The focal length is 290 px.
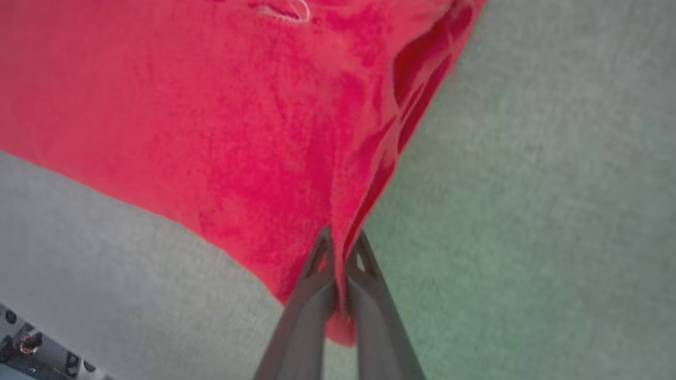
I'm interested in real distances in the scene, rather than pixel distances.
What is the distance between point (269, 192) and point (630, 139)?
0.14 m

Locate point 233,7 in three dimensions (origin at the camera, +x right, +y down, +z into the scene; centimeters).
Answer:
(-4.0, -6.9, 10.6)

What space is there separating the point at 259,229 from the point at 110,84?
0.297ft

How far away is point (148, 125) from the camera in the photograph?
0.393 ft

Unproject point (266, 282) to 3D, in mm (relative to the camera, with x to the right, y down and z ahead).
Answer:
(-30, 38, 120)

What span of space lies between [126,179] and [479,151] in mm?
150

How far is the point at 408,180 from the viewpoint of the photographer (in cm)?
11.6

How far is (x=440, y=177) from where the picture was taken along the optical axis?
4.51 inches

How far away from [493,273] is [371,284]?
0.222 feet

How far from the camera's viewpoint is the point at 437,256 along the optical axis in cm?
11.8

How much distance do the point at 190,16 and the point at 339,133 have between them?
76mm

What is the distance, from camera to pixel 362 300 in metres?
0.07

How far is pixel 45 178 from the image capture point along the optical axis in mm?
143

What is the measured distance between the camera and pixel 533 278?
114mm

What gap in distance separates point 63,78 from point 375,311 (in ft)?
0.54

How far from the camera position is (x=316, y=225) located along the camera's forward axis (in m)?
0.11

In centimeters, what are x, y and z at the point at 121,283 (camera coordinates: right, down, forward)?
(-11.0, 4.8, 14.5)

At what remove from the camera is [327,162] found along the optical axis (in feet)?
0.35
